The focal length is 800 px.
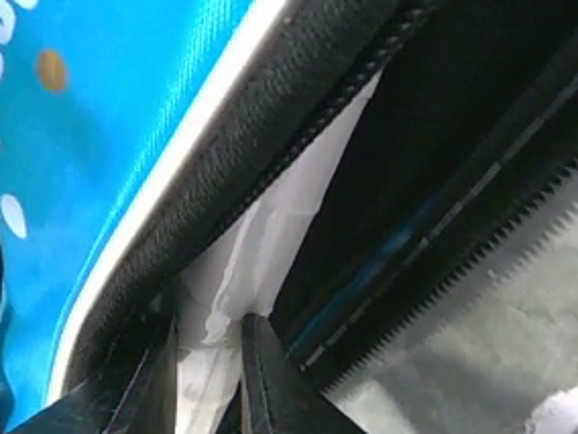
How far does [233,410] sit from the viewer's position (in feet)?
0.605

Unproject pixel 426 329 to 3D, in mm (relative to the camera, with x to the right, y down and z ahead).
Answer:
(24, 20, 144)

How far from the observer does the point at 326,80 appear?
0.095m

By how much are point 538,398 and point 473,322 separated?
1.6cm

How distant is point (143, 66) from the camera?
0.134 meters

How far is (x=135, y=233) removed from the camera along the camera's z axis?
0.374ft

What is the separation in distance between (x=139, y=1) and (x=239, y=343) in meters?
0.062

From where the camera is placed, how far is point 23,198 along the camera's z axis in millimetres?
170

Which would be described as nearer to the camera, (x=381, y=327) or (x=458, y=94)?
(x=458, y=94)

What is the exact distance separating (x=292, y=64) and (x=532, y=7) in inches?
1.68

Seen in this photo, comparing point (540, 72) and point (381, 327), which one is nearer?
point (540, 72)

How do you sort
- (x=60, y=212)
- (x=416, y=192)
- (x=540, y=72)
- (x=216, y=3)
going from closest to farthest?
1. (x=216, y=3)
2. (x=540, y=72)
3. (x=416, y=192)
4. (x=60, y=212)

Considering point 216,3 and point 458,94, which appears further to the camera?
point 458,94

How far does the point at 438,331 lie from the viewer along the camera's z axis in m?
0.142

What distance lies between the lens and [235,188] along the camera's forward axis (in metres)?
0.107

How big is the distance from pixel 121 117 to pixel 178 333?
40mm

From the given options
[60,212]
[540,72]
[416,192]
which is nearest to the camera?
[540,72]

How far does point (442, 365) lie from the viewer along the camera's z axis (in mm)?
142

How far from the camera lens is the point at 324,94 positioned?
0.097 metres

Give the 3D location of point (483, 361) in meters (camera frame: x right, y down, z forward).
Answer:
(0.032, 0.024, 0.135)

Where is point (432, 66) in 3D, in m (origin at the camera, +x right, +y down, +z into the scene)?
(0.023, -0.024, 0.130)

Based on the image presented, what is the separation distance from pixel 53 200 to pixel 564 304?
3.93 inches

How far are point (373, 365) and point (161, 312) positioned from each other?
0.043 metres
